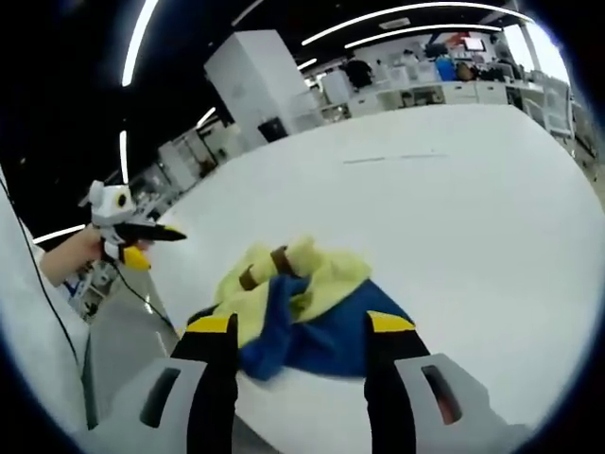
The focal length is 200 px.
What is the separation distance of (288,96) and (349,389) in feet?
10.87

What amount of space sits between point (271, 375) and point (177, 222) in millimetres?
1028

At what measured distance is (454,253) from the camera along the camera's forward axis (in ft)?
0.62

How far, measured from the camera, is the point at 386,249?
24.9 centimetres

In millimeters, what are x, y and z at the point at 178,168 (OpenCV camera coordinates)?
(-3751, -1817, 5241)

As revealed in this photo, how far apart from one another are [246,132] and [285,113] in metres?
0.92

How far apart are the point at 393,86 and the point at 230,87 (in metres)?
2.54

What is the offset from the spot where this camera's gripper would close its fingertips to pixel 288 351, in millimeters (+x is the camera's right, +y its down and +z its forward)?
(-22, 79, 60)

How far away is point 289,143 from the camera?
1.11 meters

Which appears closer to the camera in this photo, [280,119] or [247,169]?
[247,169]

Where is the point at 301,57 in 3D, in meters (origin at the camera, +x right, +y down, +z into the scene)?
(0.066, -5.397, 4.672)

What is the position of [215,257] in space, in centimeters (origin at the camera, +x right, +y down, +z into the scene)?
(-19.9, 7.2, 44.4)

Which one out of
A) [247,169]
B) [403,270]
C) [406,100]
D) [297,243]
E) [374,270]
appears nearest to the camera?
[403,270]

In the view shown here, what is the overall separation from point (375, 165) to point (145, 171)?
6510 mm

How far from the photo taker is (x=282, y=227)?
41.0cm

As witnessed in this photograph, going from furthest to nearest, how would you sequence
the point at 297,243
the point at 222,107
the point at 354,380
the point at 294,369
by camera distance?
the point at 222,107
the point at 297,243
the point at 294,369
the point at 354,380

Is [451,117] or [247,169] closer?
[451,117]

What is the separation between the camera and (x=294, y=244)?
264mm

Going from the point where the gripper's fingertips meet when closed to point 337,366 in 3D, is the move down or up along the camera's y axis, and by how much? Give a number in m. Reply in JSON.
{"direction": "down", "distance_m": 0.079}

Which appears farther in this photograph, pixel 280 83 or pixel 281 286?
pixel 280 83

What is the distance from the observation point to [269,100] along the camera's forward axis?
2.50 m

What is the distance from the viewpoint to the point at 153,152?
4.60m

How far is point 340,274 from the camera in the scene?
244 mm

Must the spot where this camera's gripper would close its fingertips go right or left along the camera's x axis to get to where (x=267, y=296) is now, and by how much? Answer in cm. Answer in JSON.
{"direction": "left", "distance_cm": 4.6}

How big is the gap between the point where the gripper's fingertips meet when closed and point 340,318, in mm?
91

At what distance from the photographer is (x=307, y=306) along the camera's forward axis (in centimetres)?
22.6

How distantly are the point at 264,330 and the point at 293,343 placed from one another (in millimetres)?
35
